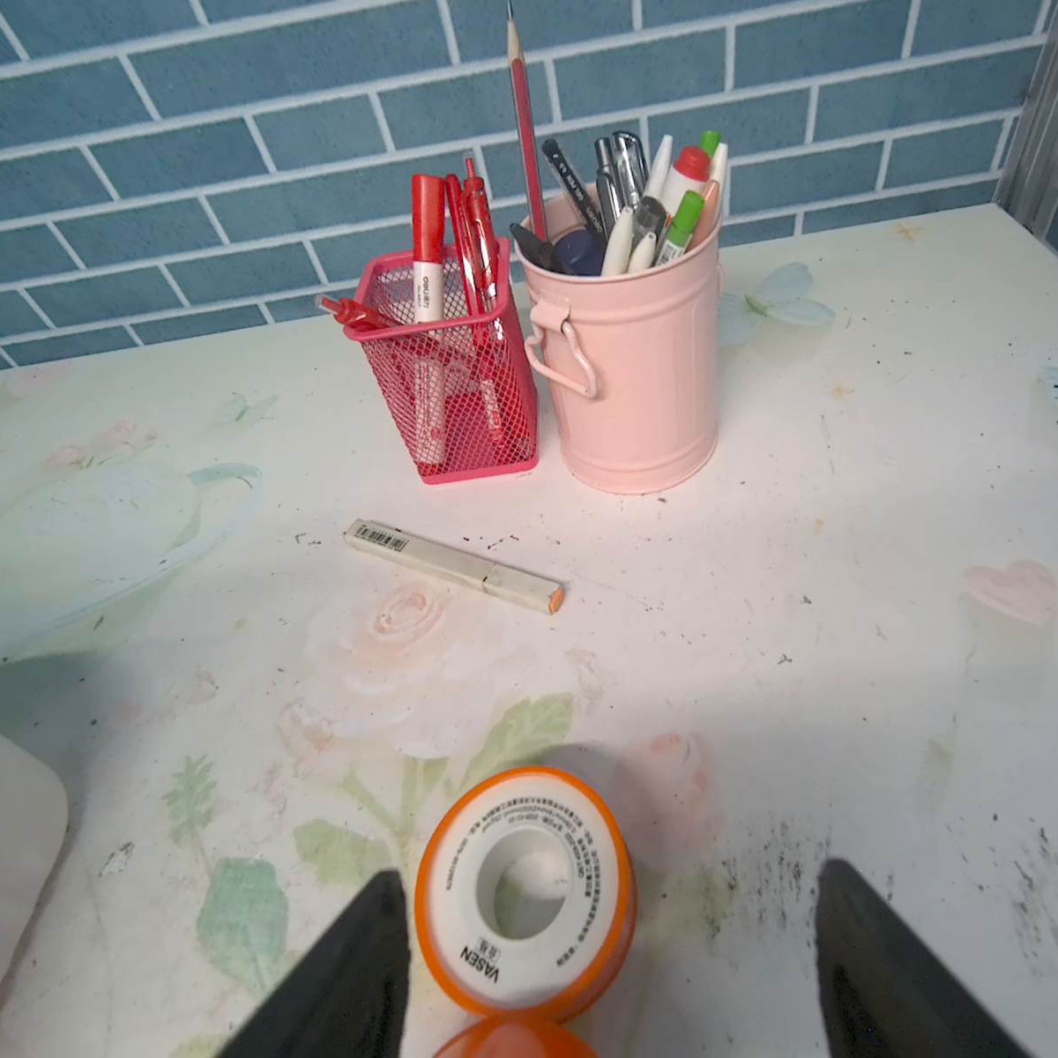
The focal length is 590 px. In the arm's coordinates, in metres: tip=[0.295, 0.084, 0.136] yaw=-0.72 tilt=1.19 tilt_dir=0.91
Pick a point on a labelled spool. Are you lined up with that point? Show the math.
Labelled spool: at (537, 957)
Spot straight below the gripper: (661, 1001)
Offset right in the image ≈ -0.036 m
Offset up in the image ≈ 0.008 m
Image right, in the arm's axes = (cos(yaw), sin(yaw)) = (cos(-0.72), sin(-0.72)) = (0.752, -0.659)
Image up, in the arm's axes = (-sin(yaw), cos(yaw)) = (0.659, 0.752)
Move = offset right × image right + offset up × image up = -0.036 × (0.752, -0.659) + 0.008 × (0.659, 0.752) = (-0.022, 0.030) m
New position = tip + move = (0.295, 0.084) + (-0.022, 0.030) = (0.273, 0.114) m
Length of the move = √((-0.022)² + 0.030²) = 0.037 m
Lined up (within 0.02 m)? 0.037 ≥ 0.02, so no
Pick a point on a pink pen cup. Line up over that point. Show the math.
Pink pen cup: at (619, 343)
Spot straight below the gripper: (661, 1001)
Offset right in the image ≈ 0.003 m
Offset up in the image ≈ 0.213 m
Image right, in the arm's axes = (cos(yaw), sin(yaw)) = (cos(-0.72), sin(-0.72)) = (0.752, -0.659)
Image up, in the arm's axes = (-sin(yaw), cos(yaw)) = (0.659, 0.752)
Move = offset right × image right + offset up × image up = 0.003 × (0.752, -0.659) + 0.213 × (0.659, 0.752) = (0.143, 0.158) m
New position = tip + move = (0.295, 0.084) + (0.143, 0.158) = (0.438, 0.242) m
Length of the move = √(0.143² + 0.158²) = 0.213 m
Lined up before moving (within 0.02 m)? 0.213 ≥ 0.02, so no
